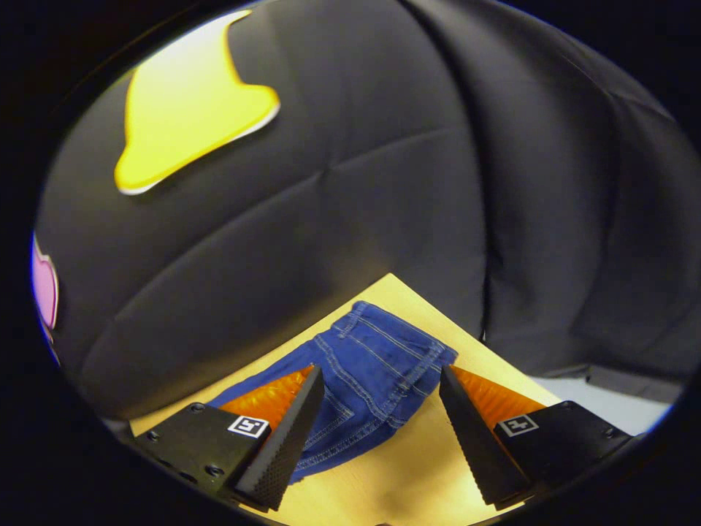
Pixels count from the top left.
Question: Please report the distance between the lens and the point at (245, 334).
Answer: It's about 30.6 cm away.

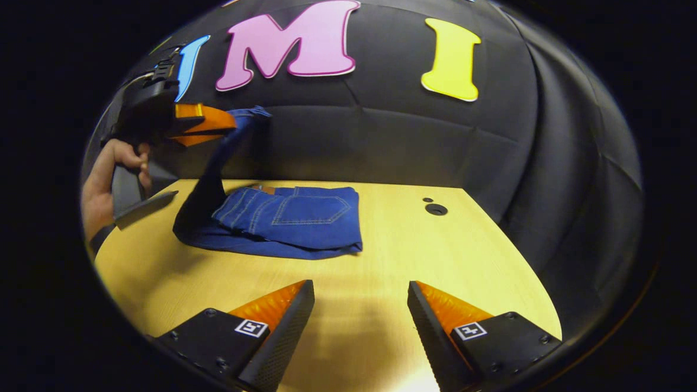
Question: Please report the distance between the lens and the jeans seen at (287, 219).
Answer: It's about 30.7 cm away.

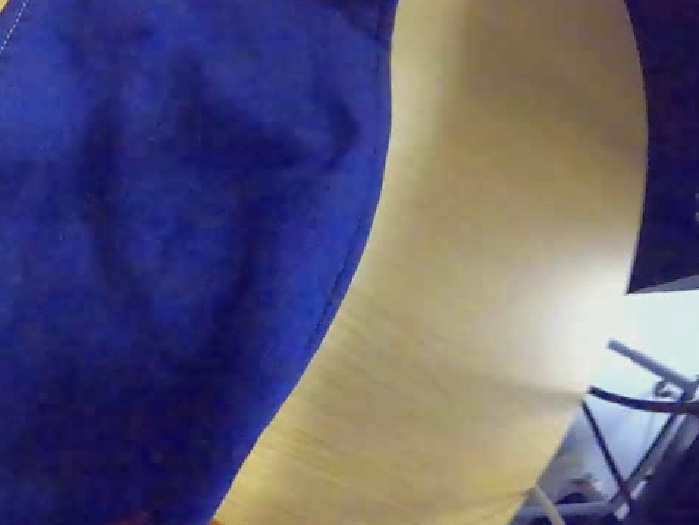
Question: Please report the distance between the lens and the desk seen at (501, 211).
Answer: It's about 24.9 cm away.

